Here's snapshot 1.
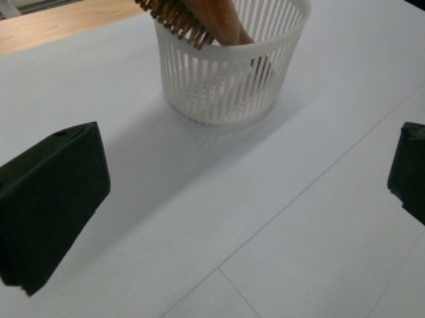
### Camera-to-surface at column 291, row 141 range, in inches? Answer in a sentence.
Along the camera's viewing axis, the surface at column 291, row 141 is 11 inches out.

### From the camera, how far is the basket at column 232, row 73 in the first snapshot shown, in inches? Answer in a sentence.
The distance from the camera to the basket at column 232, row 73 in the first snapshot shown is 9 inches.

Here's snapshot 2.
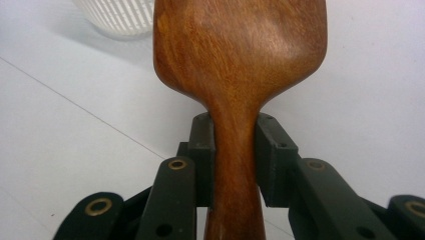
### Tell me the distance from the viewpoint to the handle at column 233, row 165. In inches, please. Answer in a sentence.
In camera coordinates, the handle at column 233, row 165 has a depth of 3 inches.

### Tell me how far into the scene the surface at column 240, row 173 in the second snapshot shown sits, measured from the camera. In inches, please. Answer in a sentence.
The depth of the surface at column 240, row 173 in the second snapshot shown is 3 inches.

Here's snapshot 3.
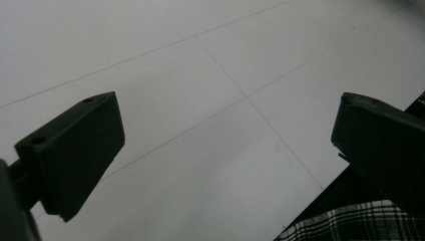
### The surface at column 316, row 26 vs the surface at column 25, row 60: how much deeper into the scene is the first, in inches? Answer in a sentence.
Seen from the camera, the surface at column 316, row 26 lies further off than the surface at column 25, row 60 by about 4 inches.

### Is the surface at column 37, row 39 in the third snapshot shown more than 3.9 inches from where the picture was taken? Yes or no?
yes

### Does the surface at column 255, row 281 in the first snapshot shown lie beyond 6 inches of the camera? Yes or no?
yes

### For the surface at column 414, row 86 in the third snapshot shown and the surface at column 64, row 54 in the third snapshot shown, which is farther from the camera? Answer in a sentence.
Of the surface at column 414, row 86 in the third snapshot shown and the surface at column 64, row 54 in the third snapshot shown, the more distant from the viewpoint is the surface at column 414, row 86 in the third snapshot shown.

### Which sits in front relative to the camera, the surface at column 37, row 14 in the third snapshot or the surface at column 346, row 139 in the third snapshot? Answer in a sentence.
Looking at the surface at column 37, row 14 in the third snapshot and the surface at column 346, row 139 in the third snapshot, what sits nearer the lens is the surface at column 346, row 139 in the third snapshot.

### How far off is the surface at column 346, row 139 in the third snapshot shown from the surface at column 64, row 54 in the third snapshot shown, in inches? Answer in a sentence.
A straight line from the surface at column 64, row 54 in the third snapshot shown to the surface at column 346, row 139 in the third snapshot shown would be 9 inches long.

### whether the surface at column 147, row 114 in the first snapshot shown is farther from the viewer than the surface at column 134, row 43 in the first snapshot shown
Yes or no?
no

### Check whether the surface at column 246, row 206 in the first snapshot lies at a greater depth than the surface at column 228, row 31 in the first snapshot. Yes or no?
yes

